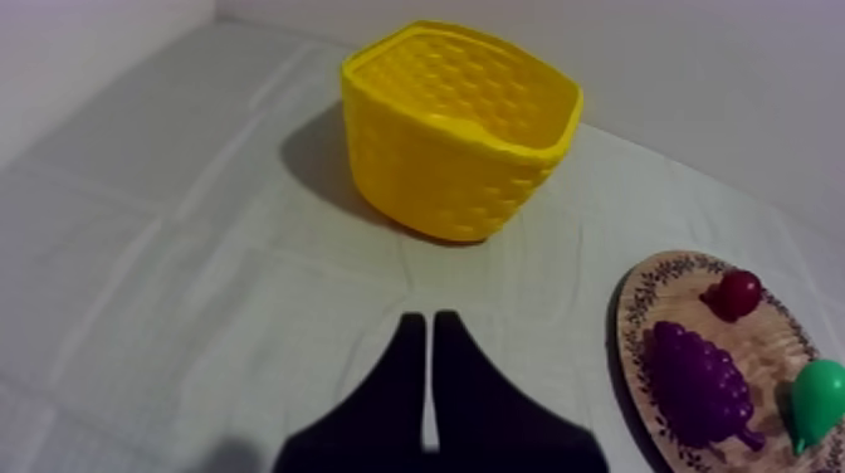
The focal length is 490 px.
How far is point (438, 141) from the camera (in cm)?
33.2
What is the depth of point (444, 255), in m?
0.407
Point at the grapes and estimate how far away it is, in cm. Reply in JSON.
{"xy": [698, 385], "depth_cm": 30.9}
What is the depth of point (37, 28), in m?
0.339
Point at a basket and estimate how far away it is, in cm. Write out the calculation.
Location: (440, 183)
Edge pixels: (340, 69), (542, 183)
Size in the image = √((542 - 340)² + (183 - 69)²) = 232 px
True size ≈ 18.2 cm
Depth = focal length × true size / size in the image = 490 × 18.2 / 232 = 38.4 cm
